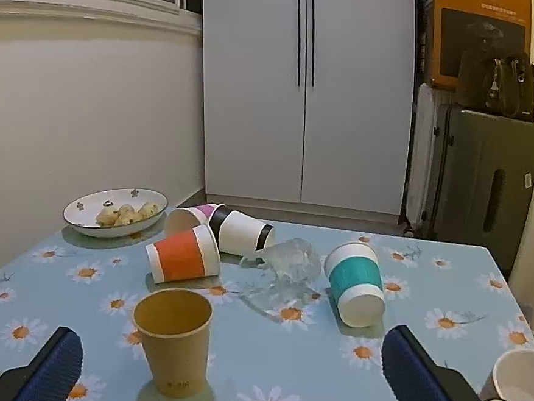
Scanning the image column by column from left to right, which do you reach first, the brown paper cup at 171,320 or the teal-sleeved cup at 350,265?
the brown paper cup
Explaining to a person looking back at the camera: is the brown paper cup at 171,320 on their right or left relative to the teal-sleeved cup at 350,265?
right
